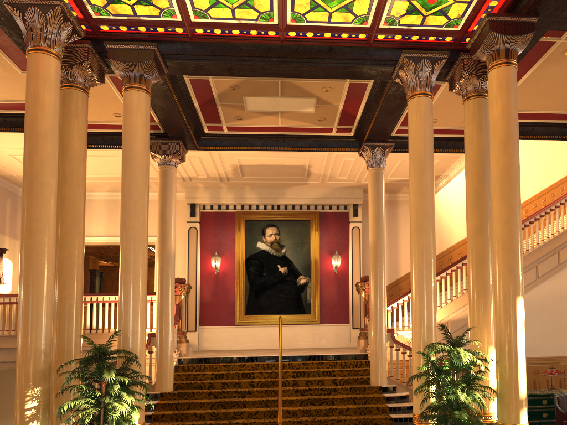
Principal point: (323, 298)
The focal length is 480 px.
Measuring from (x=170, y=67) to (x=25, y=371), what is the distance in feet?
14.9

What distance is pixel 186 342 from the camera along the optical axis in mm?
10644

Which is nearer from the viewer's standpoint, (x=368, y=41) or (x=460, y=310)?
(x=368, y=41)

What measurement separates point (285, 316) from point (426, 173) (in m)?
8.47

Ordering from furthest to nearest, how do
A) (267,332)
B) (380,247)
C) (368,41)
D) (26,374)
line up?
(267,332), (380,247), (368,41), (26,374)

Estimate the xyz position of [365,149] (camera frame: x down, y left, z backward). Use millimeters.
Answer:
(-3045, -865, -9863)

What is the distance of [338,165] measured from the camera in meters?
12.4

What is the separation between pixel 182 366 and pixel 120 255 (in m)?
4.31

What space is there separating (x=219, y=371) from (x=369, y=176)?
5121 mm

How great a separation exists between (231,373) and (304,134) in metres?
5.20

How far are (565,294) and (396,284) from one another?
4.97 meters

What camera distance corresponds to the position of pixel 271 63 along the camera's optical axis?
22.6 ft

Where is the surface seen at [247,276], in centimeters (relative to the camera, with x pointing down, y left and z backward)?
(-65, 222, -1445)

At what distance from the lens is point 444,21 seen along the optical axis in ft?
21.2

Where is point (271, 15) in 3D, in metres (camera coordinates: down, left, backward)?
(-3.68, 0.71, -6.25)

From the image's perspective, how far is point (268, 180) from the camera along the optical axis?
44.7 feet

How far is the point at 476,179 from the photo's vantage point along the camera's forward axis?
22.2ft

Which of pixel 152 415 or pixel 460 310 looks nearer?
pixel 152 415

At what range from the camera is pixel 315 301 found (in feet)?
47.7

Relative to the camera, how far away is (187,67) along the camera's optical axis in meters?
6.94

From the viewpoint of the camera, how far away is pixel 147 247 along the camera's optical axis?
645cm

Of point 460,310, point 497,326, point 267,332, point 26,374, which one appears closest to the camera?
point 26,374

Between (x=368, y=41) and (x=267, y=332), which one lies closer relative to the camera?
(x=368, y=41)
